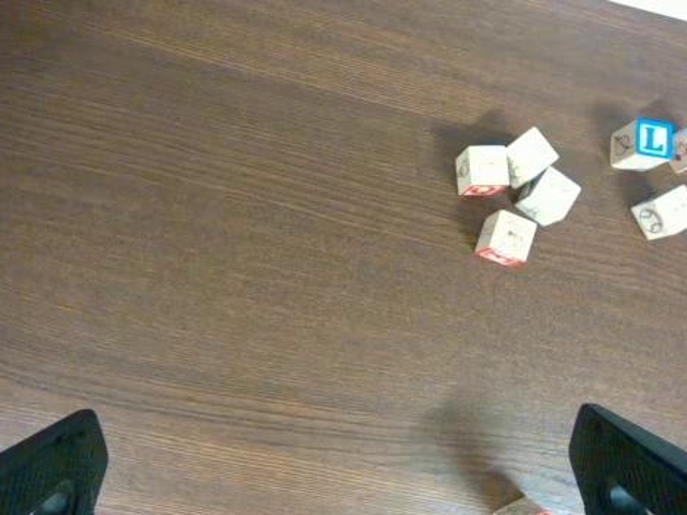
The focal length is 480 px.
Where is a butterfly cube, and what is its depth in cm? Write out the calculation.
Location: (642, 140)
Endpoints: (642, 118), (642, 170)
Size in pixels = 170 − 118 = 52 px
Real size ≈ 4.2 cm
Distance = focal length × real size / size in pixels = 480 × 4.2 / 52 = 38.8 cm
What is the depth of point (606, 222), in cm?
39.4
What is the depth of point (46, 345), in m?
0.335
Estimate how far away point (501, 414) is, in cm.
36.3
